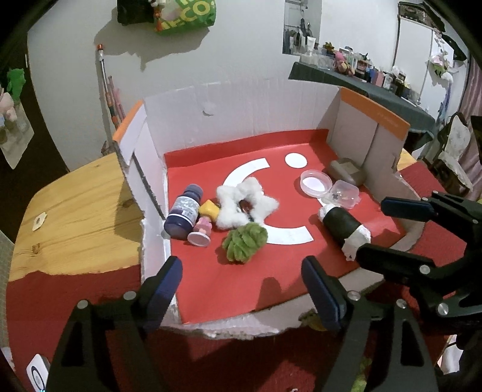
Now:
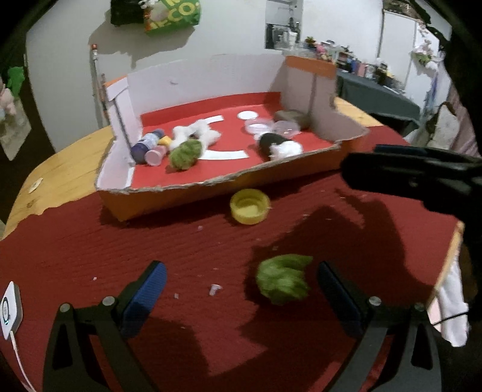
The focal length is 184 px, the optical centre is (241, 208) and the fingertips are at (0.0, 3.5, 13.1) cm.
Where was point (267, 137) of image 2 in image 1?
[337, 219]
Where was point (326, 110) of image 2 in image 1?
[386, 171]
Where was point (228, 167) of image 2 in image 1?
[295, 258]
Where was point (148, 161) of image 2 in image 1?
[191, 241]
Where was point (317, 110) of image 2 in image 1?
[375, 167]
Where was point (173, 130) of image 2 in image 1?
[217, 192]
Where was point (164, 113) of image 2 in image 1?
[195, 152]
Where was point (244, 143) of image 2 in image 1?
[304, 212]
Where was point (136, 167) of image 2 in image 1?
[171, 241]
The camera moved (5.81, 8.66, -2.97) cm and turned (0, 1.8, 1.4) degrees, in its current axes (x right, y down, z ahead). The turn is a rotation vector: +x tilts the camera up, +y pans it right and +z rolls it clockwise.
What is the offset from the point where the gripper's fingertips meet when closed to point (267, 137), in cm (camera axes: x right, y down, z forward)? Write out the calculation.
In image 1: (337, 219)
Lens distortion: large, but it mostly cancels out here
Corrected for the turn = (337, 219) rotated by (0, -1.8, -1.4) degrees = (330, 217)
Shift in y = 217 - 137 = 80 px
Pixels from centre = 217 - 208 = 9 px
Depth = (focal length × move down - pixels from centre × move ahead) / shift = (184 × 8.66 - 9 × (-2.97)) / 80 = (1593.44 - (-26.73)) / 80 = 1620.17 / 80 = 20.3 cm
Right of the camera ≈ 3.1 cm
Down from the camera ≈ -8.2 cm
From the fingertips = (right, down, depth) - fingertips = (3.1, -8.2, 20.3) - (0.0, 3.5, 13.1) = (3.1, -11.7, 7.2) cm
If I closed now, would that point be between the fingertips? no
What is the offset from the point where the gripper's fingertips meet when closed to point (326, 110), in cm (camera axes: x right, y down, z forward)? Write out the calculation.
In image 1: (386, 171)
Lens distortion: too large to triangulate
Depth by eye ≈ 21.5 cm
Right of the camera ≈ 12.2 cm
Down from the camera ≈ -13.9 cm
From the fingertips = (right, down, depth) - fingertips = (12.2, -13.9, 21.5) - (0.0, 3.5, 13.1) = (12.2, -17.4, 8.4) cm
If I closed now, would that point be between the fingertips? no
